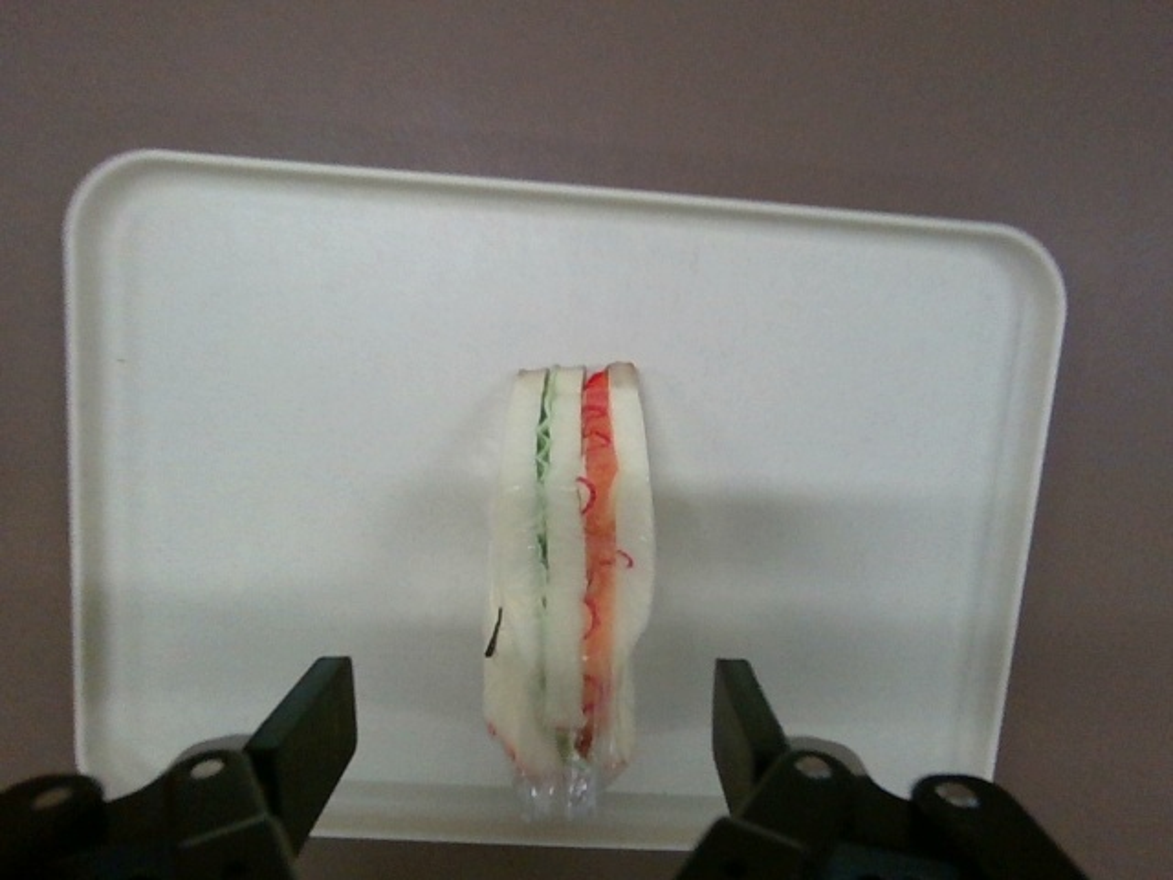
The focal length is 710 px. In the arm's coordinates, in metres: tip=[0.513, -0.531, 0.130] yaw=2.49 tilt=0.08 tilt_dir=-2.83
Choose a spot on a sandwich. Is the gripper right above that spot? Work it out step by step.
Sandwich: at (565, 596)
Going straight down, the gripper lands at: (542, 618)
Gap right in the picture ~ 0.006 m
Gap up in the picture ~ 0.005 m
Picture right, in the arm's axes = (cos(yaw), sin(yaw)) = (cos(2.49), sin(2.49)) = (-0.795, 0.606)
Picture up, in the arm's axes = (-sin(yaw), cos(yaw)) = (-0.606, -0.795)
Move = gap right * picture right + gap up * picture up = 0.006 * (-0.795, 0.606) + 0.005 * (-0.606, -0.795) = (-0.008, 0.000) m
Target = tip + move = (0.513, -0.531) + (-0.008, 0.000) = (0.505, -0.531) m
Length of the move = sqrt((-0.008)**2 + 0.000**2) = 0.008 m
Lined up (within 0.02 m)? 0.008 < 0.02, so yes
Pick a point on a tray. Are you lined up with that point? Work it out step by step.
Tray: at (239, 365)
Going straight down, the gripper lands at: (542, 618)
Gap right in the picture ~ -0.117 m
Gap up in the picture ~ 0.074 m
Picture right, in the arm's axes = (cos(yaw), sin(yaw)) = (cos(2.49), sin(2.49)) = (-0.795, 0.606)
Picture up, in the arm's axes = (-sin(yaw), cos(yaw)) = (-0.606, -0.795)
Move = gap right * picture right + gap up * picture up = -0.117 * (-0.795, 0.606) + 0.074 * (-0.606, -0.795) = (0.048, -0.130) m
Target = tip + move = (0.513, -0.531) + (0.048, -0.130) = (0.561, -0.661) m
Length of the move = sqrt(0.048**2 + (-0.130)**2) = 0.139 m
Lined up (within 0.02 m)? 0.139 >= 0.02, so no
